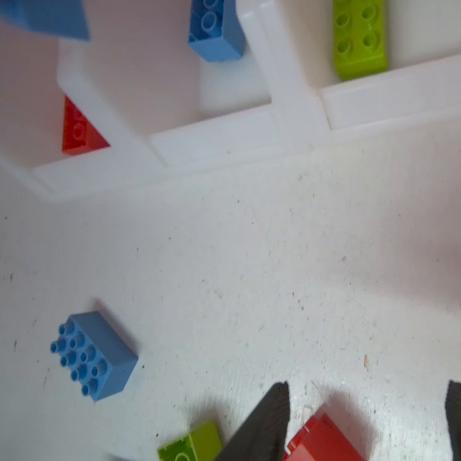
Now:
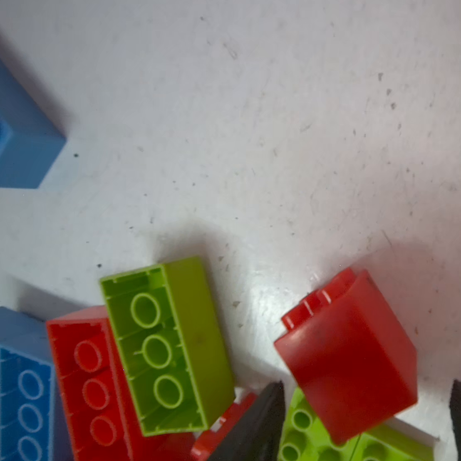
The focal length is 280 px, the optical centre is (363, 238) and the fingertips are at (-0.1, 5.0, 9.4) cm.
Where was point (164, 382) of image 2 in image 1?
out of view
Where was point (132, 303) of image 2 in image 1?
out of view
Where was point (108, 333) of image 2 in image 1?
out of view
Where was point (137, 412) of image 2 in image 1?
out of view
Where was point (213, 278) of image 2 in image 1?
[222, 431]
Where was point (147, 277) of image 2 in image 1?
[183, 442]
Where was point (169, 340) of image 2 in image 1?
out of view
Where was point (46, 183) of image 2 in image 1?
[127, 387]
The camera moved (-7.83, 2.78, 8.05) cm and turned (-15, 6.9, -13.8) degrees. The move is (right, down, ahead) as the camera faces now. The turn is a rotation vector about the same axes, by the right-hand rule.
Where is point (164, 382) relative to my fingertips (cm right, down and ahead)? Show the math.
Same point in image 1: out of view, so can't triangulate
Depth by eye ≈ 11.5 cm
Right of the camera ≈ -8.2 cm
Down from the camera ≈ 5.5 cm
Offset = (right, down, depth) - fingertips = (-8.2, 5.5, 11.5) - (-0.1, 5.0, 9.4) = (-8.1, 0.5, 2.1) cm
Between the fingers? no
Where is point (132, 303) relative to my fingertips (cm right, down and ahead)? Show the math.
Same point in image 1: out of view, so can't triangulate
Depth by eye ≈ 11.1 cm
Right of the camera ≈ -9.2 cm
Down from the camera ≈ 2.4 cm
Offset = (right, down, depth) - fingertips = (-9.2, 2.4, 11.1) - (-0.1, 5.0, 9.4) = (-9.1, -2.6, 1.7) cm
Between the fingers? no
